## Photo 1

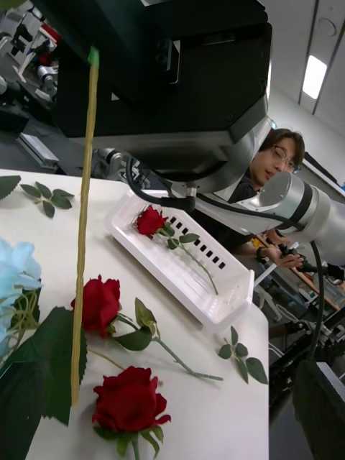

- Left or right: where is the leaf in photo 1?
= right
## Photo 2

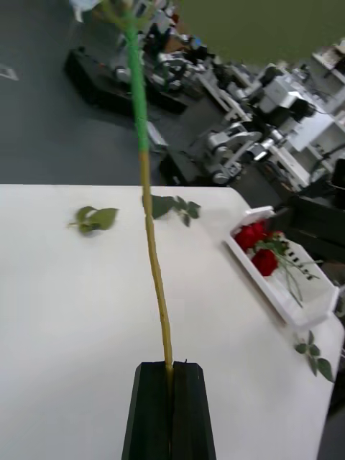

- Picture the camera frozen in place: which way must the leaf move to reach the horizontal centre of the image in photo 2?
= left
